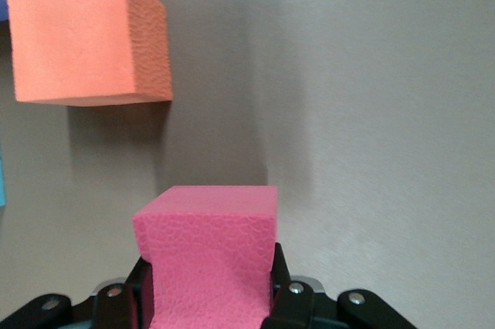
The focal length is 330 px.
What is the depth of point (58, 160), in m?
0.224
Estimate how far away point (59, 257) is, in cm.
22.6
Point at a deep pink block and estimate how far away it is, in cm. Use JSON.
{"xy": [206, 237], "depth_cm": 13.0}
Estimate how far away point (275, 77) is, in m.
0.204
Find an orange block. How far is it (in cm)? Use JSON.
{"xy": [90, 35], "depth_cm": 15.4}
